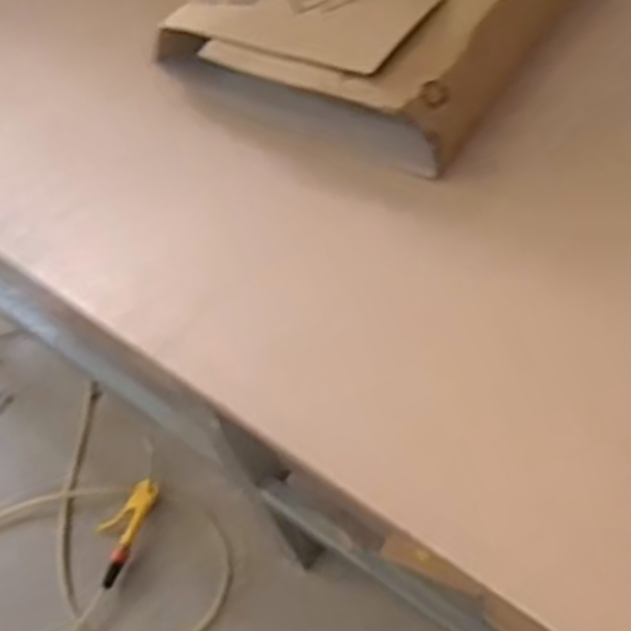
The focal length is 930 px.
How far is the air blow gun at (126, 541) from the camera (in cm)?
168.3
